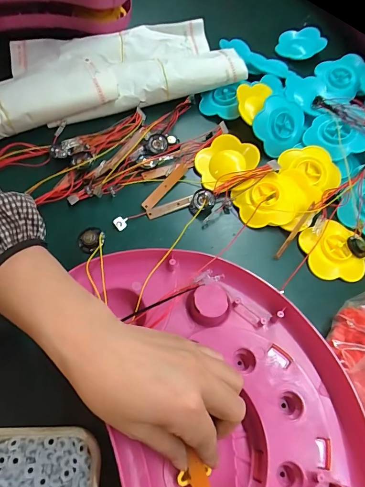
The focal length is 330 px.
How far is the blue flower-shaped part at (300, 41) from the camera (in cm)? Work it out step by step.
Edges: (274, 50), (327, 39)
Actual size ≈ 9.3 cm
Apparent size = √((327 - 274)² + (50 - 39)²) = 54 px
Distance = focal length × actual size / apparent size = 330 × 9.3 / 54 = 56.8 cm
